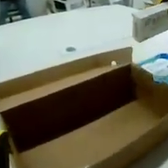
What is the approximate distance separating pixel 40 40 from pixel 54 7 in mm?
2246

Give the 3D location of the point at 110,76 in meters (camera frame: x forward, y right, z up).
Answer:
(0.358, 0.054, 0.015)

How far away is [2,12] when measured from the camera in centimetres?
245.9

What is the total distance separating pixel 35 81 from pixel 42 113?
0.150 metres

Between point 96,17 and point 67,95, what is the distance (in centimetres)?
79.3

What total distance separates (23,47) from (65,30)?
0.242 metres

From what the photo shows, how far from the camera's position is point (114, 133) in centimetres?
33.3

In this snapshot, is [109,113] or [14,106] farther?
[109,113]

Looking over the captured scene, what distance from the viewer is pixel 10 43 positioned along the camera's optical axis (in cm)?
73.2

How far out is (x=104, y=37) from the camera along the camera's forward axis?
2.375 feet

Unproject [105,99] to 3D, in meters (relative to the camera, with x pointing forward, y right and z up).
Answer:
(0.376, 0.046, -0.032)

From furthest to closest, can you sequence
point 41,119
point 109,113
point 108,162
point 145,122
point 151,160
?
point 109,113, point 145,122, point 41,119, point 151,160, point 108,162

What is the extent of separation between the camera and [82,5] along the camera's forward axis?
276.9 cm

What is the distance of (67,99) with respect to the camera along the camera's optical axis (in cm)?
32.8

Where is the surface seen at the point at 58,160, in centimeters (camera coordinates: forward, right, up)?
(29.0, -4.8, -13.6)

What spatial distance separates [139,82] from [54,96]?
0.183 metres

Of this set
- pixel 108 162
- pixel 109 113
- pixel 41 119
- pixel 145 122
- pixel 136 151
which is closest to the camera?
pixel 108 162

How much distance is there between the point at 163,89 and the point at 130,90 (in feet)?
0.321

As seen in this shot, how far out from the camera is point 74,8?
2705mm

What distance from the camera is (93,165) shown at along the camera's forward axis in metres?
0.196

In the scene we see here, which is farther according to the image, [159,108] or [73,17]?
[73,17]

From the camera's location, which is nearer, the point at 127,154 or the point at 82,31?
the point at 127,154

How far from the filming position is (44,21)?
3.230 feet
